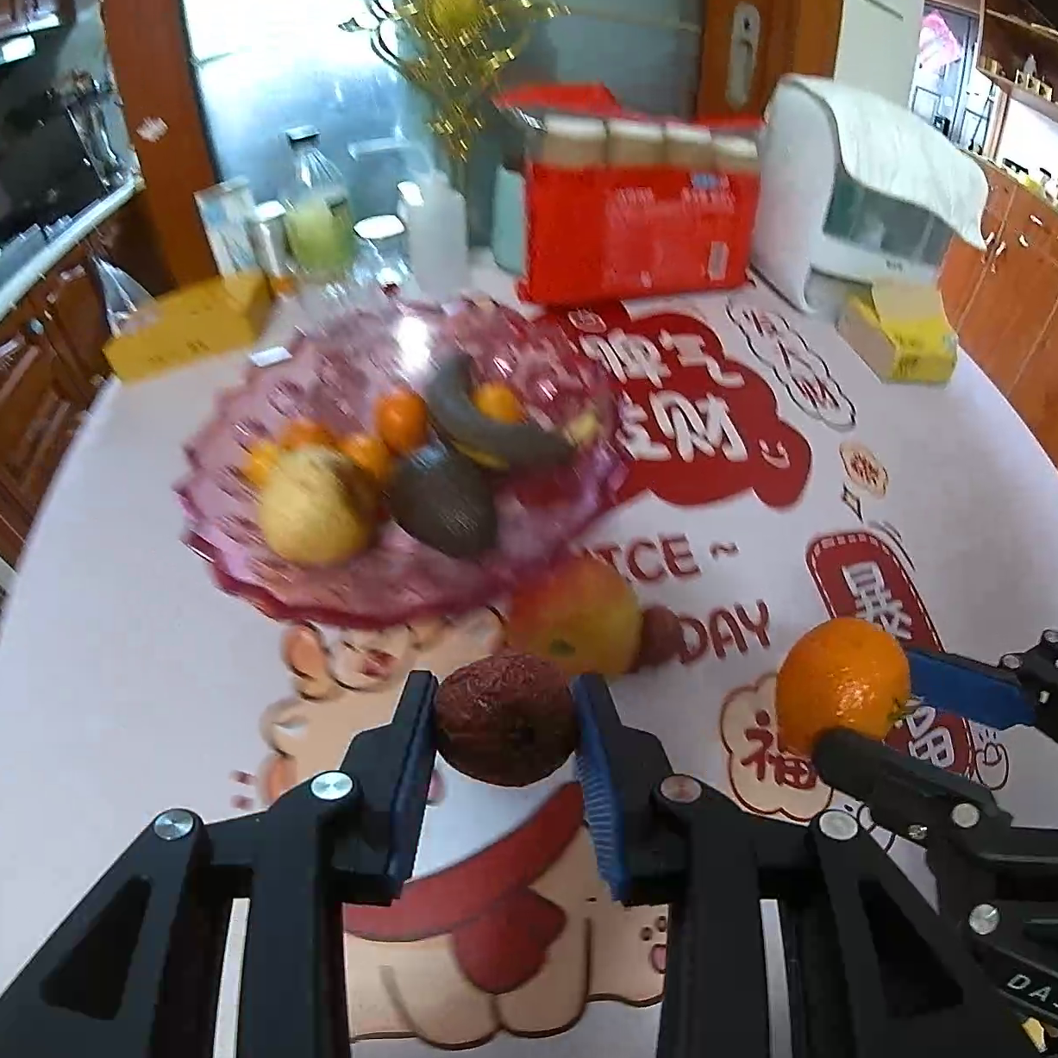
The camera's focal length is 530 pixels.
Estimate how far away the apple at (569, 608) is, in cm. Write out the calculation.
True span ≈ 6.4 cm
Opposite edges: (524, 588), (641, 640)
Span in pixels = √((641 − 524)² + (640 − 588)²) = 128 px
Depth = focal length × true span / span in pixels = 530 × 6.4 / 128 = 26.5 cm
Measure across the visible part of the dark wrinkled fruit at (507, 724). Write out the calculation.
True span ≈ 3.0 cm
Opposite edges: (504, 651), (510, 788)
Span in pixels = √((510 − 504)² + (788 − 651)²) = 137 px
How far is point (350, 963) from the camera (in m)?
0.199
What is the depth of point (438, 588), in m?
0.263
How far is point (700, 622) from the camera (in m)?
0.303
